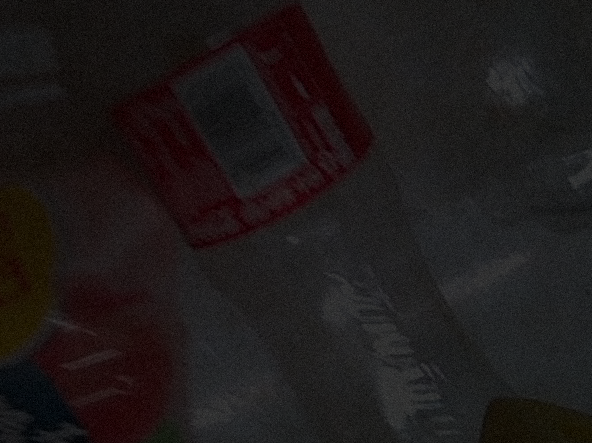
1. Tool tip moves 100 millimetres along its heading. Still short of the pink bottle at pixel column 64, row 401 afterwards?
no
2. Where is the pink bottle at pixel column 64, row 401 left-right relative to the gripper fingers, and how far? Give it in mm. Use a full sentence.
Measured left/right from the fingertips, the pink bottle at pixel column 64, row 401 sits 38 millimetres to the left.
